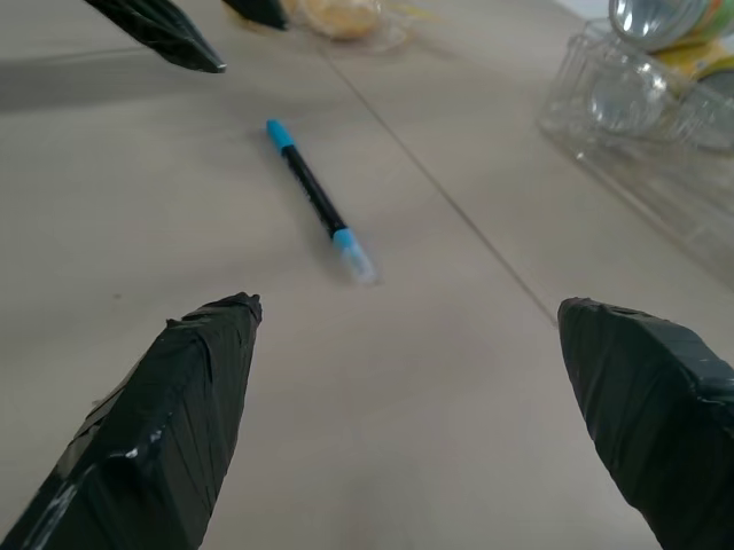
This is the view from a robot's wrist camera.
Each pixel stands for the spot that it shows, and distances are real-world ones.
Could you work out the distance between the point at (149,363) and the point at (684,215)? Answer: Close to 353 mm.
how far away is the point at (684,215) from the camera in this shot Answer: Roughly 306 mm.
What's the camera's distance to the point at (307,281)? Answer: Estimated at 226 mm.
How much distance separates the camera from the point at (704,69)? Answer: It's 280 mm away.
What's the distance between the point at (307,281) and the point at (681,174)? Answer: About 266 mm.
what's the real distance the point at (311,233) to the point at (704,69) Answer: 266 mm
